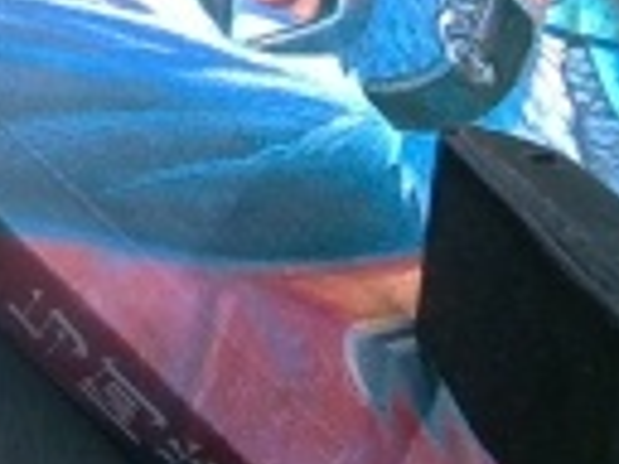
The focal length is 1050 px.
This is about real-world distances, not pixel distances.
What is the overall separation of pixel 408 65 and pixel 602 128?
26mm

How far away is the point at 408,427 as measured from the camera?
0.10 m

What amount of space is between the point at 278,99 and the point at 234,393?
1.26 inches

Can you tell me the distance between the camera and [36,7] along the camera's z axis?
9.8 cm

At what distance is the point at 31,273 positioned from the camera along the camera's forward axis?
0.09 meters

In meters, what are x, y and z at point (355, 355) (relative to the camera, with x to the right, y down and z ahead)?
(0.004, 0.011, 0.098)

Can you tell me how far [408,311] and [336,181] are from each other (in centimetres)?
1.4

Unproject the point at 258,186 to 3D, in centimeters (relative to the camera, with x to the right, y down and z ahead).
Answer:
(-0.5, -0.4, 10.1)

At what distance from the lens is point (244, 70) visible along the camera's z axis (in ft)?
0.35

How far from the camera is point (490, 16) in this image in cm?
13.4

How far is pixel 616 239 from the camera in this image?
0.08 meters

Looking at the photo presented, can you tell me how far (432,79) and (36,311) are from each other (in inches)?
2.12

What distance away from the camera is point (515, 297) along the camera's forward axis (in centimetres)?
8.4

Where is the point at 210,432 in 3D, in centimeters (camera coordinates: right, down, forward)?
(-0.8, 1.6, 8.9)

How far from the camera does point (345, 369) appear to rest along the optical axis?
0.10m

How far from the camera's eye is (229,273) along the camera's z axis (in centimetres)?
9.5

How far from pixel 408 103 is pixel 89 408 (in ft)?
0.16
